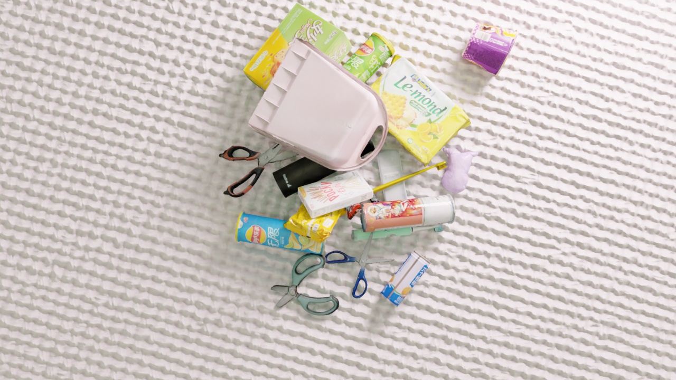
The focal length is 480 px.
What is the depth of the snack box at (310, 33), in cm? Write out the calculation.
Edge pixels: (320, 17), (262, 89)
Actual size across the line of sight ~ 21.4 cm
Size in the image = sqrt((320 - 262)**2 + (89 - 17)**2) = 92 px
Distance from the camera = focal length * actual size / size in the image = 480 * 21.4 / 92 = 111.7 cm
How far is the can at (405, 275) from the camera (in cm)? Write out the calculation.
Edge pixels: (422, 256), (389, 300)
Actual size across the line of sight ~ 13.2 cm
Size in the image = sqrt((422 - 389)**2 + (300 - 256)**2) = 55 px
Distance from the camera = focal length * actual size / size in the image = 480 * 13.2 / 55 = 115.2 cm
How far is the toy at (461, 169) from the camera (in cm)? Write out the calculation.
Edge pixels: (458, 146), (458, 193)
Actual size across the line of sight ~ 11.4 cm
Size in the image = 193 - 146 = 47 px
Distance from the camera = focal length * actual size / size in the image = 480 * 11.4 / 47 = 116.4 cm
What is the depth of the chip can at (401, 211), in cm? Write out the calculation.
Edge pixels: (360, 217), (455, 208)
Actual size across the line of sight ~ 22.3 cm
Size in the image = sqrt((455 - 360)**2 + (217 - 208)**2) = 95 px
Distance from the camera = focal length * actual size / size in the image = 480 * 22.3 / 95 = 112.7 cm
